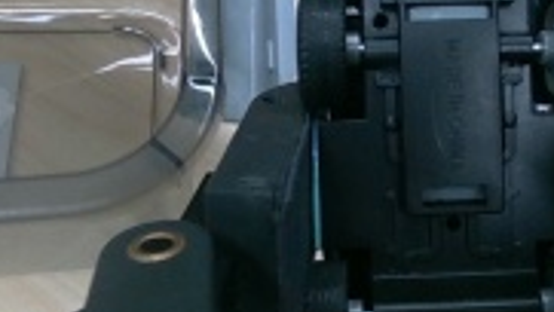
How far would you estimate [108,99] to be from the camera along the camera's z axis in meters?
0.32

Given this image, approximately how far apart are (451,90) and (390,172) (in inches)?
0.57

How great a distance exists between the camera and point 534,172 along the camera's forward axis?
0.297 feet

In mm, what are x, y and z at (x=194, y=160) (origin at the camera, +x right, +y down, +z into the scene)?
(-20, 1, 177)

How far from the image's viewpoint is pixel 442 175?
0.294 ft

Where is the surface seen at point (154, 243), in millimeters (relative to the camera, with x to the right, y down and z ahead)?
(-13, 9, 75)

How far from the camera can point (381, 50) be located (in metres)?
0.09

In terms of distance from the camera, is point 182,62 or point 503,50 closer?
point 503,50

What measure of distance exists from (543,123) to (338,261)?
0.04m

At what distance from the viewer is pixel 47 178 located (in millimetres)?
170

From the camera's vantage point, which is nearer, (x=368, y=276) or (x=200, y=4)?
(x=368, y=276)

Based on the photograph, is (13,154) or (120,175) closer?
(120,175)

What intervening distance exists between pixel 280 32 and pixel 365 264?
0.13 metres

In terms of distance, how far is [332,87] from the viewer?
0.305ft

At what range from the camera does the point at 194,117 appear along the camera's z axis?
0.582ft

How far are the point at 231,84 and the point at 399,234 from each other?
0.12 m

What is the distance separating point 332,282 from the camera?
0.09 meters

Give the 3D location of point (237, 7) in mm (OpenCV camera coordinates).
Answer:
(-13, -49, 222)

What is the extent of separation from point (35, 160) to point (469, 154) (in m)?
0.26

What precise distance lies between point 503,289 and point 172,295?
4.7 cm

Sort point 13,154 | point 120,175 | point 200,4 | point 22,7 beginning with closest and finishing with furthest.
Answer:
point 120,175 → point 200,4 → point 13,154 → point 22,7

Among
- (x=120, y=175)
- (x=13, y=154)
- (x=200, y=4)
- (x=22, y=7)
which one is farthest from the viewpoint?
(x=22, y=7)

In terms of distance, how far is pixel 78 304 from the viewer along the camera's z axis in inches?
11.32
